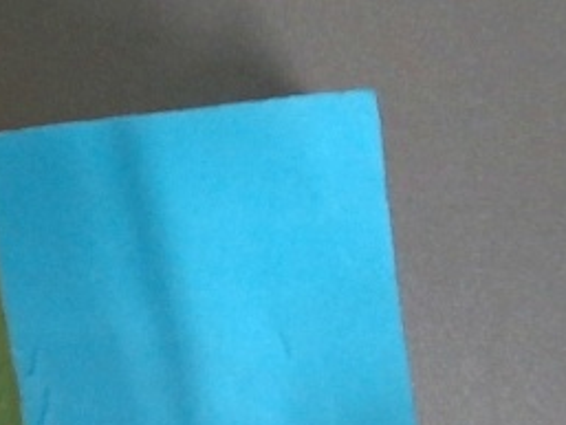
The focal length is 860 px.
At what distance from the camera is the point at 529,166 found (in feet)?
0.63

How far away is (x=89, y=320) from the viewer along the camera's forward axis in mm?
125

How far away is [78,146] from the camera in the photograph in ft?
0.41

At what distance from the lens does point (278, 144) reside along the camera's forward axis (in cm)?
12.8

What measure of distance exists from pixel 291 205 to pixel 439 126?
0.07 meters

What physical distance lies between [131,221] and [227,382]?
0.092ft

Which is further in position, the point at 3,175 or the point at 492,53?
the point at 492,53

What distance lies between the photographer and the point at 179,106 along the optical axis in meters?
0.19

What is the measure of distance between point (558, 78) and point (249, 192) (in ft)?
0.32

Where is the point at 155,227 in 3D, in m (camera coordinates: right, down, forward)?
(-0.019, 0.002, 0.126)

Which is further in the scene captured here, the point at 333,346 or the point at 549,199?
the point at 549,199

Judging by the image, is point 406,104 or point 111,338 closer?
point 111,338

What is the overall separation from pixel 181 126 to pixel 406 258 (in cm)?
7.9

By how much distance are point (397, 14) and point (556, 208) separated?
0.06 meters

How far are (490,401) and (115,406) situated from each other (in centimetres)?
9.9

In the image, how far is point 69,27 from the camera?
0.18 metres

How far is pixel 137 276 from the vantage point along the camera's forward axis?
12.6cm

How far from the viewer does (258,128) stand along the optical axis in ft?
0.42

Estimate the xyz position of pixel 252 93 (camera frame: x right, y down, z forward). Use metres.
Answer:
(-0.007, -0.025, 0.188)

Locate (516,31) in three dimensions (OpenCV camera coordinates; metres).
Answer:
(0.051, -0.039, 0.193)

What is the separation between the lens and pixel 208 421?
0.13 metres
